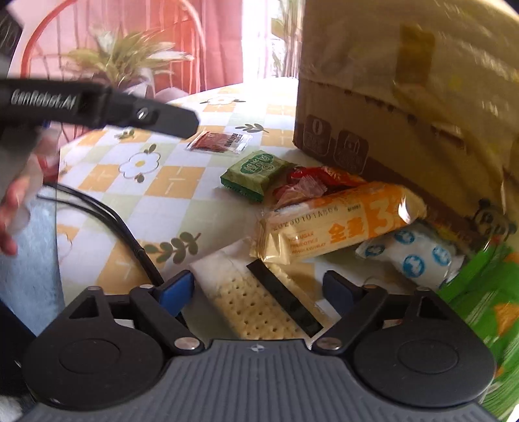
Prompt: Which would a vertical shutter slit moving right-to-left across the frame expose last, the cracker packet at [247, 302] or the white blue-dotted pack? Return JSON.
Response: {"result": "the cracker packet"}

Prompt: If the cracker packet at [247, 302] were slid straight toward the orange bar, would it move right or left across the image? Return JSON.
Response: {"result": "right"}

Prompt: In a depth map where nearer surfaces are rendered brighter, which of the green square packet at [256, 170] or the white blue-dotted pack would appear darker? Return JSON.
Response: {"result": "the green square packet"}

Prompt: As a shutter curtain closes across the frame starting from the left, which is hidden last, the green square packet at [256, 170] or the white blue-dotted pack? Return JSON.
Response: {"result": "the white blue-dotted pack"}

Prompt: Would a gripper starting at the left edge of the image have less or more risk of hitting the orange bar than one at the right edge? Return JSON.
Response: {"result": "less"}

